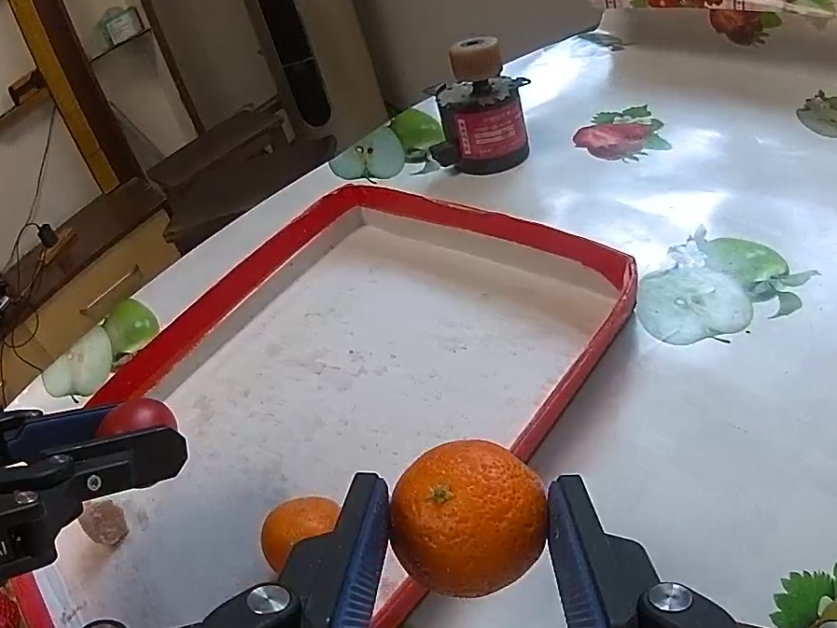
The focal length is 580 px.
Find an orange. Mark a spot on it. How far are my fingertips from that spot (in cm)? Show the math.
Where the fingertips would meet: pixel (468, 501), depth ≈ 12.9 cm
Orange: pixel (467, 506), depth ≈ 11.4 cm
Ahead = object depth - fingertip depth = 11.4 - 12.9 = -1.5 cm
Right of the fingertips ≈ 0.0 cm
Down from the fingertips ≈ -0.3 cm
Total distance = sqrt(ahead^2 + right^2 + down^2) = sqrt((-1.5)^2 + 0.0^2 + (-0.3)^2) = 1.5 cm
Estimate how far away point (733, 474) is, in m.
0.199
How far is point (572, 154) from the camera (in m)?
0.386
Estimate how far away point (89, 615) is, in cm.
20.3
